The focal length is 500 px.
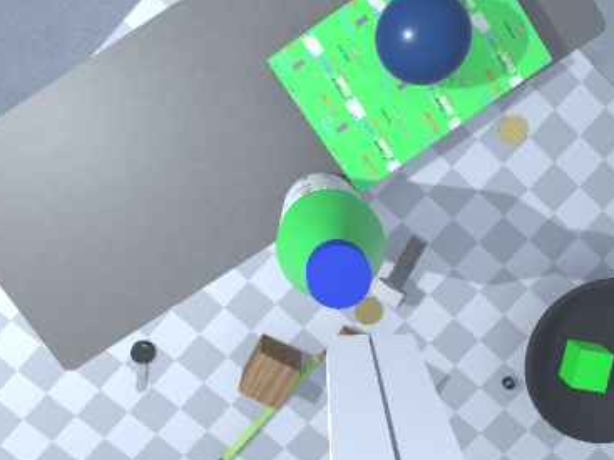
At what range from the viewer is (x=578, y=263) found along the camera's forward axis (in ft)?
1.420

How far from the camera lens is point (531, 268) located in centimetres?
43.3

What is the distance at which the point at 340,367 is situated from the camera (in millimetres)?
127

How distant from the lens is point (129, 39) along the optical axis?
0.390 metres

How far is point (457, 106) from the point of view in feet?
1.232

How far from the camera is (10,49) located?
3.596ft

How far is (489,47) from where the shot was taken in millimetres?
366

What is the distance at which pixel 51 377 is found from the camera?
0.448 meters
